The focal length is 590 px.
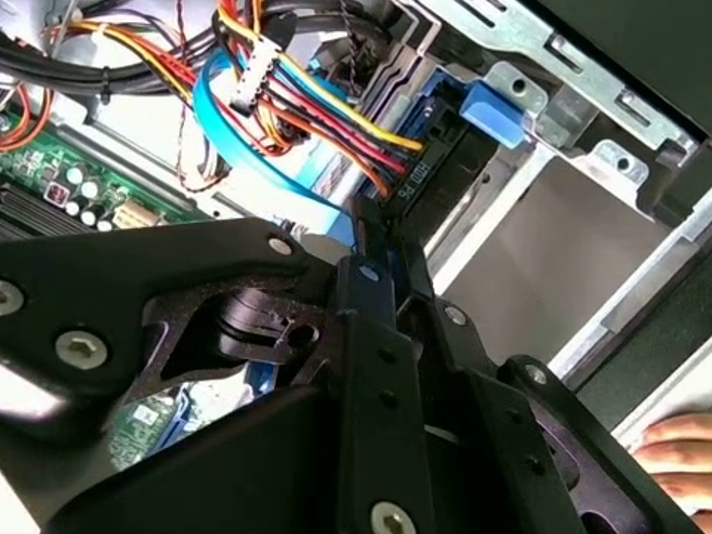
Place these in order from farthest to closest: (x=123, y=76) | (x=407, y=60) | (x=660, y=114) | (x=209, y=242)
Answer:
(x=123, y=76)
(x=407, y=60)
(x=660, y=114)
(x=209, y=242)

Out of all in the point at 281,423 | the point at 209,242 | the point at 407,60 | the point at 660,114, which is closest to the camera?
the point at 281,423

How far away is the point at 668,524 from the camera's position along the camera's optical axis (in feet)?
0.30

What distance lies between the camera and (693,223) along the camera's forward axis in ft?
0.51

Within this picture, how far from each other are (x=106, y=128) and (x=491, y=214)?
0.719 ft

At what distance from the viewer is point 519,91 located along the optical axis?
0.15 m

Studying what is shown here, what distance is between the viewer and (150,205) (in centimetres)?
30.3

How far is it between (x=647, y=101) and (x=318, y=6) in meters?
0.13

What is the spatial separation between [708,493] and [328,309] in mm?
350

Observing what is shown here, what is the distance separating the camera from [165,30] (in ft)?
0.85

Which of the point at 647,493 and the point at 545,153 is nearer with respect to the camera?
the point at 647,493

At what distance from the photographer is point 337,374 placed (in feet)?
0.29

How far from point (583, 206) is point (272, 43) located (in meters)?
0.15

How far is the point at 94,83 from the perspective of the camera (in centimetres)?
23.7

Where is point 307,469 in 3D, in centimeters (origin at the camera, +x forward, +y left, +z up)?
(7.6, 0.6, -2.6)

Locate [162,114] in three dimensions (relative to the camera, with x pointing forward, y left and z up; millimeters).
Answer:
(296, 98, 77)

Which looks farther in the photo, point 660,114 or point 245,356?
point 660,114

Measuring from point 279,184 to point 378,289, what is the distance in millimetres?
55

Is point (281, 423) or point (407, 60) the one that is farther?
point (407, 60)

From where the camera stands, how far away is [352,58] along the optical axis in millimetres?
263

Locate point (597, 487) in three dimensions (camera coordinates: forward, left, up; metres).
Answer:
(0.102, -0.042, -0.039)

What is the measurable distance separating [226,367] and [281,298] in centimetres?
1.8

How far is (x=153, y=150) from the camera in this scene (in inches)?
11.90
